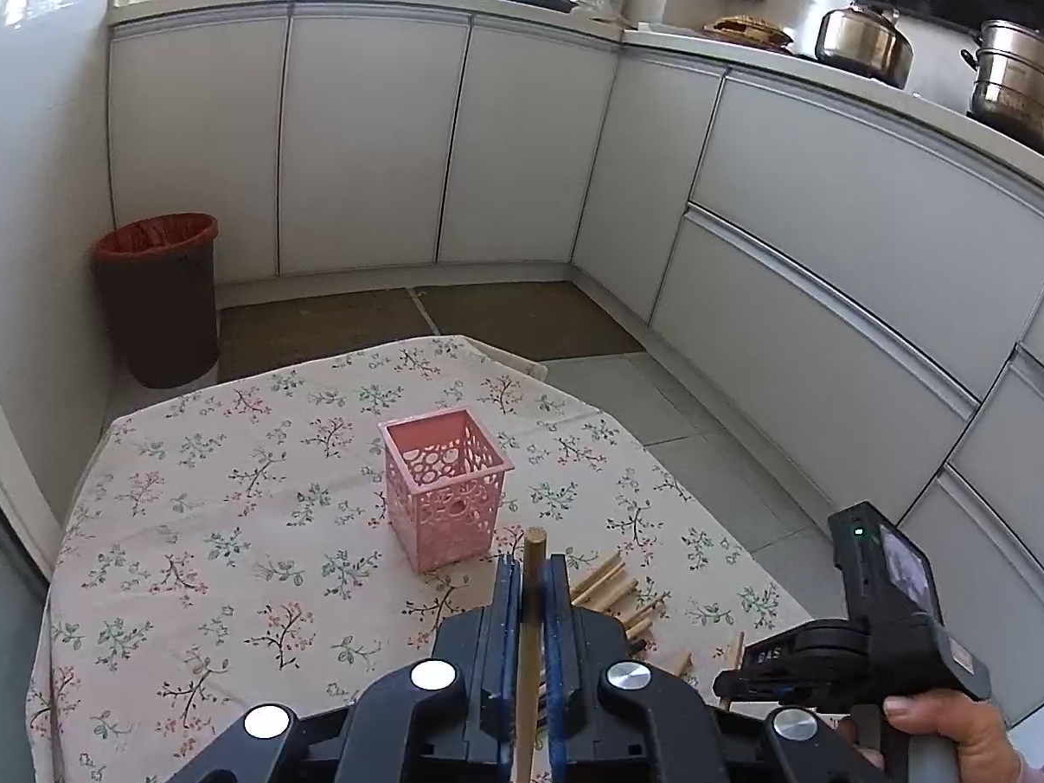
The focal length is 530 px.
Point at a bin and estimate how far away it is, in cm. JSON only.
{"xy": [153, 267], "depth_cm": 71.7}
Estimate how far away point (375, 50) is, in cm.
87.0
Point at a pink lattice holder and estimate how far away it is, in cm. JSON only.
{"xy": [460, 497], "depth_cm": 37.5}
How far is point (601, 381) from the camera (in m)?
1.18
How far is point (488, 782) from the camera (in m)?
0.06
